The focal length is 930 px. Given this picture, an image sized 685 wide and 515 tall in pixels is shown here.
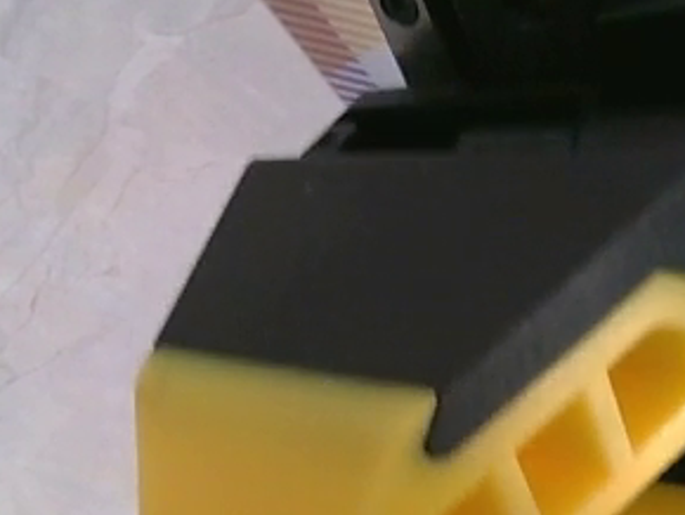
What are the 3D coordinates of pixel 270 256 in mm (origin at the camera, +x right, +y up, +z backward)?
(-7, 0, -94)

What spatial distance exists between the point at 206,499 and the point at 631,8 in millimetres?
65

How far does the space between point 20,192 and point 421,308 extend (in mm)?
415

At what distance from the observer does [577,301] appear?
0.072 meters

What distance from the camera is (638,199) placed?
7.6 cm

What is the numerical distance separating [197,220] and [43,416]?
0.157 m

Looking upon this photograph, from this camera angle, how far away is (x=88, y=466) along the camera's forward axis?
429 millimetres

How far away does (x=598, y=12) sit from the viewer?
0.330 ft

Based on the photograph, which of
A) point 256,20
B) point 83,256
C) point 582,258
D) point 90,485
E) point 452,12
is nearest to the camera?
point 582,258

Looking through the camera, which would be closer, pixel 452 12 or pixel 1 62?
pixel 452 12

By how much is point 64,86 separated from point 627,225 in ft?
1.539

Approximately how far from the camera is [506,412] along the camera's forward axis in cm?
7.1

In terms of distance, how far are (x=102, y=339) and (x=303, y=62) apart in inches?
11.36

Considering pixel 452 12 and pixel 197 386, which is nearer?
pixel 197 386

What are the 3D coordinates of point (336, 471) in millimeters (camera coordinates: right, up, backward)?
(0, -17, -71)

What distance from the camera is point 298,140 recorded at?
636 millimetres

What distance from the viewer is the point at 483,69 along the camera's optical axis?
11.8 cm

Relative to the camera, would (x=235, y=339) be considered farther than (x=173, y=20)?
No

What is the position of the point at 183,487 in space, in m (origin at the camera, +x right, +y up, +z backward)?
(-0.014, -0.021, -0.083)

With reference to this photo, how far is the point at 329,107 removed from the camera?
675 mm

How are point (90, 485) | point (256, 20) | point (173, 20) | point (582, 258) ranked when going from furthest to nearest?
point (256, 20) → point (173, 20) → point (90, 485) → point (582, 258)

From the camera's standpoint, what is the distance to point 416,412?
6.9cm

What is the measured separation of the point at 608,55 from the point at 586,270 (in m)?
0.038
